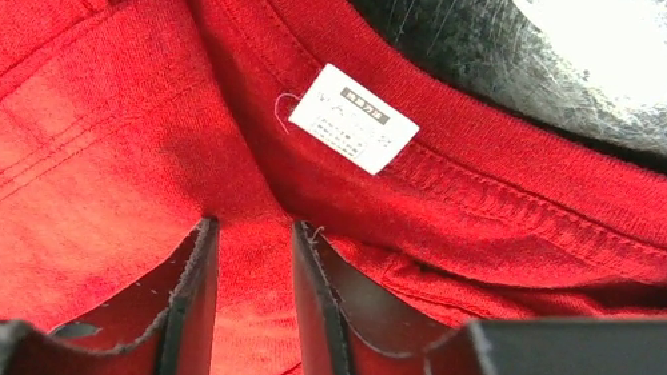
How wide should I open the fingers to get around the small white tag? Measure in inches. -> About 1.0 inches.
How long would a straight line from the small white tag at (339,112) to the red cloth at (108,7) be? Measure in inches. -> About 2.4 inches.
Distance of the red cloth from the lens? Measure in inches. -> About 4.9 inches.
